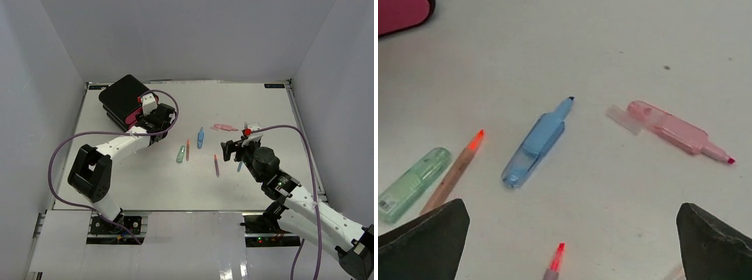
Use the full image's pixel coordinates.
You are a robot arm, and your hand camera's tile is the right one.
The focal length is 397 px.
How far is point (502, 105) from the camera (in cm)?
41.8
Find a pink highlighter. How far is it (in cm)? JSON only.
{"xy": [673, 131], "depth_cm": 38.7}
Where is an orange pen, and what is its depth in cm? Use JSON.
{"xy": [453, 173], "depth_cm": 37.3}
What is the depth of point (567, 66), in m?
0.44
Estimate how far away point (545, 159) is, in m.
0.39
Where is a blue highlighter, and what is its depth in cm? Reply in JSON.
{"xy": [535, 148], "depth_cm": 37.8}
